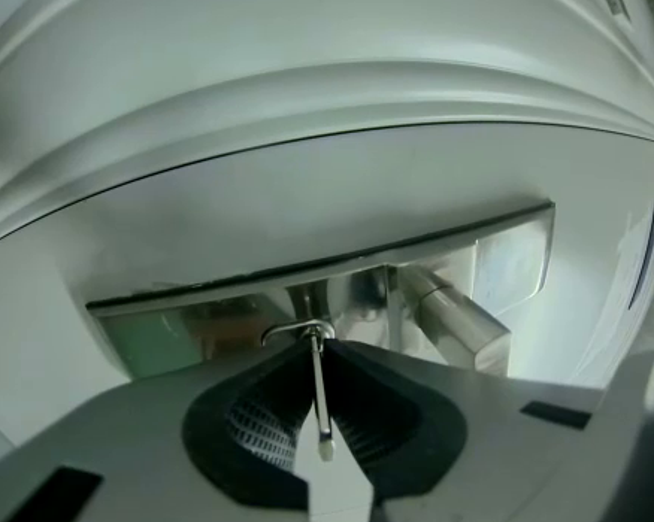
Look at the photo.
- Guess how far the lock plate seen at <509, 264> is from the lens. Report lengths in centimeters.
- roughly 13 centimeters
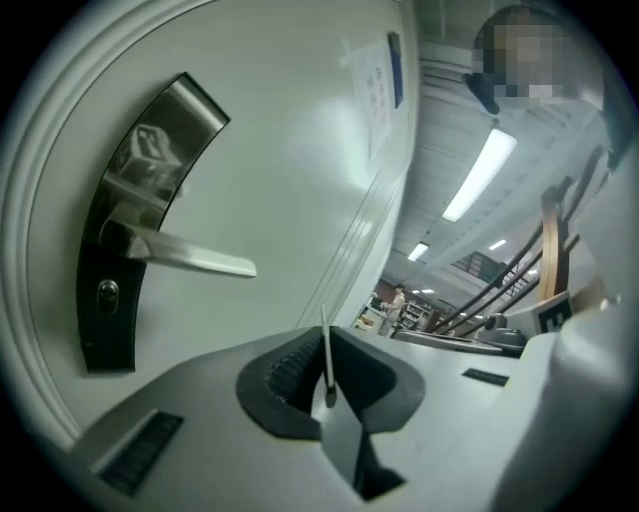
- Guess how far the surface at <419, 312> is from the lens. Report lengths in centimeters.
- roughly 430 centimeters
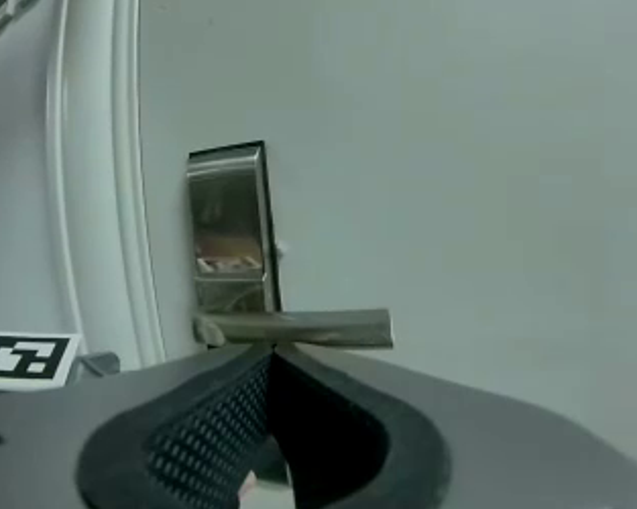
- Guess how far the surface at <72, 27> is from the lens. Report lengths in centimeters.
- roughly 21 centimeters
